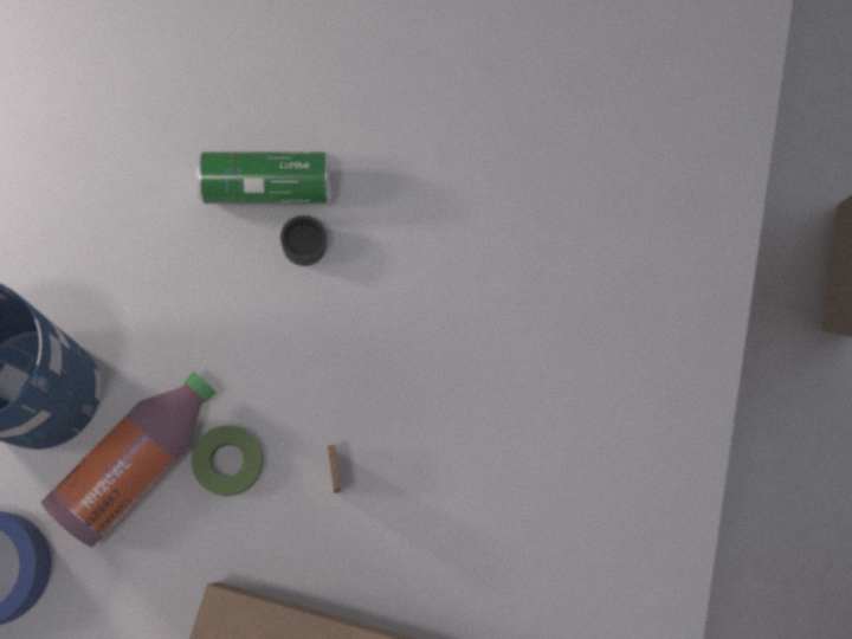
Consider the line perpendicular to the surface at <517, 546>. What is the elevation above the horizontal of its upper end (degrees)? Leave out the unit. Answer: 90
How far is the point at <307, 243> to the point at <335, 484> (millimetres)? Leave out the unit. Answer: 258
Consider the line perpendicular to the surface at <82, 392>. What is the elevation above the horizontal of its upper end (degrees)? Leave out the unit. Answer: 1
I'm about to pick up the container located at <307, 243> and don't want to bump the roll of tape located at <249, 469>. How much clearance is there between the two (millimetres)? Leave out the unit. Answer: 178
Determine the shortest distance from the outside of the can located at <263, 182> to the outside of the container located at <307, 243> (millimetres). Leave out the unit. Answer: 14
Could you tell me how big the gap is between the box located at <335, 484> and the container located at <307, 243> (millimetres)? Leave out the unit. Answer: 193
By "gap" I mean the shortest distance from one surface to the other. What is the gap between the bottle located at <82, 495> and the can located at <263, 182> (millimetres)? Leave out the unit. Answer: 176
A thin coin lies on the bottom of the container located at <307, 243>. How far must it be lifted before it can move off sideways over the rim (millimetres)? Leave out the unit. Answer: 20
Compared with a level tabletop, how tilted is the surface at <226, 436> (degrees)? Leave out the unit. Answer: 0
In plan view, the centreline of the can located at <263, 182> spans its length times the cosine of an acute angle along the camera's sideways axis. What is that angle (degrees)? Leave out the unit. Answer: 2
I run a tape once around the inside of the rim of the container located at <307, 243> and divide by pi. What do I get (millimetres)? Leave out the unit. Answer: 39
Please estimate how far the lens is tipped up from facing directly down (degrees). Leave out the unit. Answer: 15
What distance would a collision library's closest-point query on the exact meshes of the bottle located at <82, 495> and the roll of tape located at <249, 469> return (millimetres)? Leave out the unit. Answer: 5
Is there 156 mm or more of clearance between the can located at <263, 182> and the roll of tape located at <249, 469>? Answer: yes
